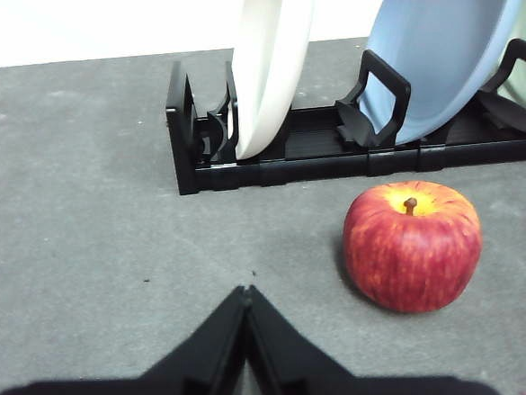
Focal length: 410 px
Question: Where should a robot be, right or left of the apple located at (413, 234), to push it away from the side edge of the picture it's nearest?
Answer: right

Question: For someone facing the lens head-on, which arm, left or right, would have to reach across their body to touch the apple located at (413, 234)?
Answer: right

